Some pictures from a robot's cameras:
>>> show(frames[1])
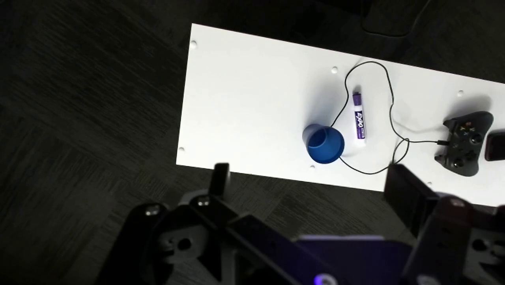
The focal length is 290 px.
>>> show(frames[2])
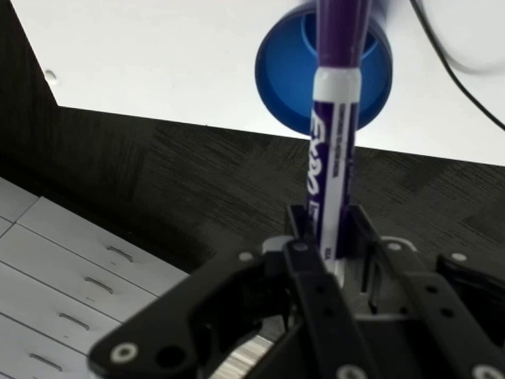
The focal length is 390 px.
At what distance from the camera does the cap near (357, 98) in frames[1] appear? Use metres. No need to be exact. 0.6 m
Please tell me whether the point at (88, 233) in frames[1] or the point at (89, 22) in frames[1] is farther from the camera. the point at (88, 233) in frames[1]
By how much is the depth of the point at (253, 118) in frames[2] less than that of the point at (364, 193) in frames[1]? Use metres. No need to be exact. 1.1 m
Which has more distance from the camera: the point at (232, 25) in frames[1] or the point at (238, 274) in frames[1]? the point at (232, 25) in frames[1]
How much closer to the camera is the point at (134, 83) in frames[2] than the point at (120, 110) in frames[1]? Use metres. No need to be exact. 0.9 m
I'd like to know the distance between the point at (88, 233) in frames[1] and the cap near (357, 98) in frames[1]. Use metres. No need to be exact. 1.3 m
